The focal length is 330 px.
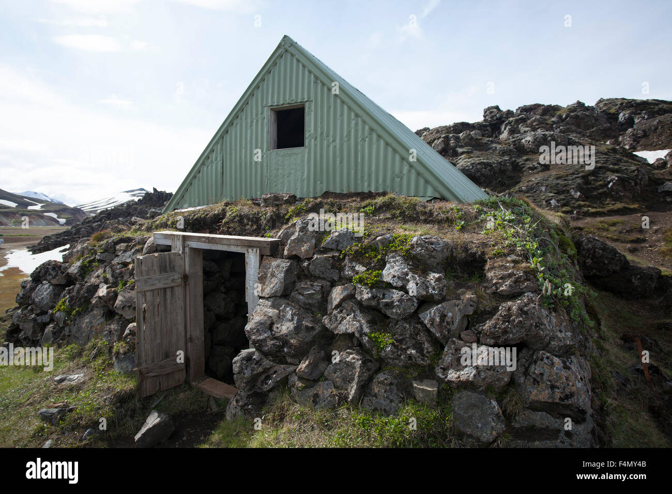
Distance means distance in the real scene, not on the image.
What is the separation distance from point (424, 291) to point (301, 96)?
7.29 metres

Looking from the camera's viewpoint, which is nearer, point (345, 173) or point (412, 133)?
point (345, 173)

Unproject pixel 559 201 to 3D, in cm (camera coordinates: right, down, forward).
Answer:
(1390, -282, 2064)

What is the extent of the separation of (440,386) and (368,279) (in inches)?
76.6

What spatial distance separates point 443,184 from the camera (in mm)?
7652

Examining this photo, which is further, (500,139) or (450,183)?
(500,139)

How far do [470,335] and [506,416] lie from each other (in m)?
1.05

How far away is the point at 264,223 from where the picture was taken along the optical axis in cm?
845

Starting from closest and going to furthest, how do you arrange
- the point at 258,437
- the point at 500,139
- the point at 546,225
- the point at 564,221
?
1. the point at 258,437
2. the point at 546,225
3. the point at 564,221
4. the point at 500,139

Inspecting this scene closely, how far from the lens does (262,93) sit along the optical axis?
10336 millimetres

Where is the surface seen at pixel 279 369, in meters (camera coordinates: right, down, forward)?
(-1.01, 2.20, 5.96)

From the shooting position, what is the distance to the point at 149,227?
11.2 metres

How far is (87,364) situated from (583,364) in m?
10.6

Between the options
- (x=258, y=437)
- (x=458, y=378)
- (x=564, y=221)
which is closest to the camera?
(x=458, y=378)

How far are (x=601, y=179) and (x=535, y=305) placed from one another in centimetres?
2345

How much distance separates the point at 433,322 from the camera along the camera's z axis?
4824 millimetres

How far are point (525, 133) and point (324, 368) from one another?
109ft

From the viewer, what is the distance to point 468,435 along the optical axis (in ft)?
13.7

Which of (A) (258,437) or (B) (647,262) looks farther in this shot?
(B) (647,262)

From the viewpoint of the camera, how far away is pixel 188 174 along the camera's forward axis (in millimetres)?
11820

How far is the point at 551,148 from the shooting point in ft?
86.8

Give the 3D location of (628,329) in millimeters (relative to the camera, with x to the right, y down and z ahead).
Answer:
(9037, 2565, 10242)

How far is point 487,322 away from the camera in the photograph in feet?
15.0
